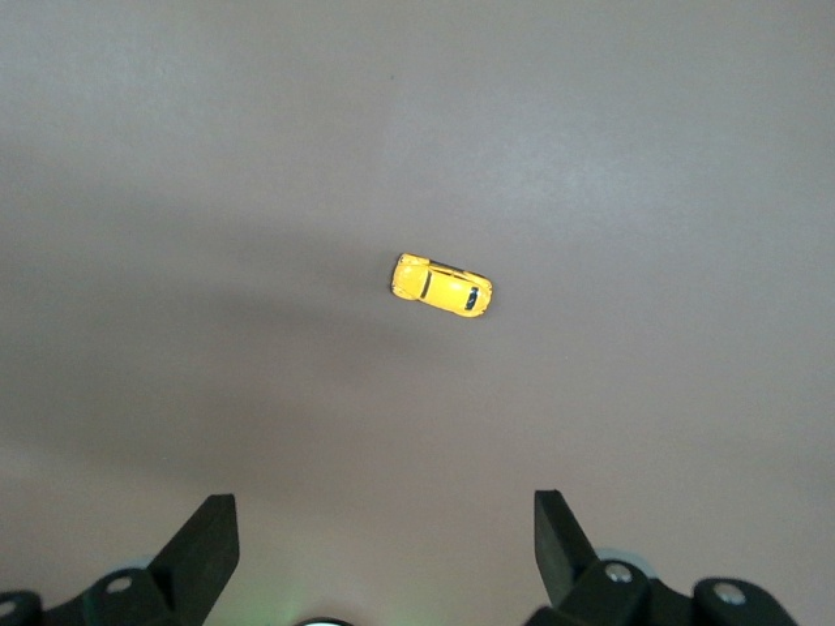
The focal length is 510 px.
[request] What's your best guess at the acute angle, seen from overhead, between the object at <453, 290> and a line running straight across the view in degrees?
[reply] 17 degrees
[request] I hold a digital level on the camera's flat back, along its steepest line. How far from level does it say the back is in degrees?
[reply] 12 degrees
